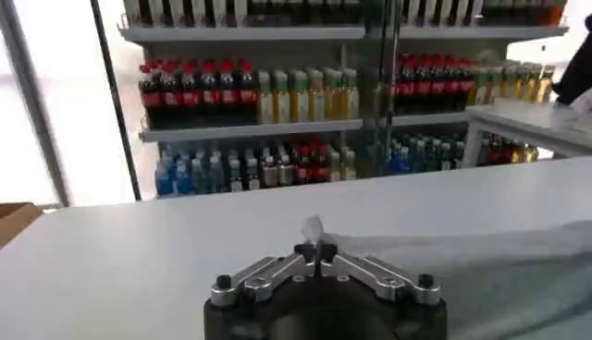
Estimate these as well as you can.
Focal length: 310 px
The image puts pixel [465, 130] at a depth of 157.8 cm.
The direct distance between pixel [376, 29] and pixel [48, 305] works out to 118.9 cm.
In this image, the depth of pixel [210, 268] is roughly 32.5 cm.
Pixel [48, 305] and pixel [58, 54] differ in depth, and the closer of them is pixel [48, 305].
Between pixel [441, 214] and pixel [376, 29], the more distant from the lens is pixel [376, 29].
The camera sees pixel [46, 91] at a depth of 157.8 cm.
Pixel [210, 268] and pixel [465, 130] sit about 161.7 cm from each other.
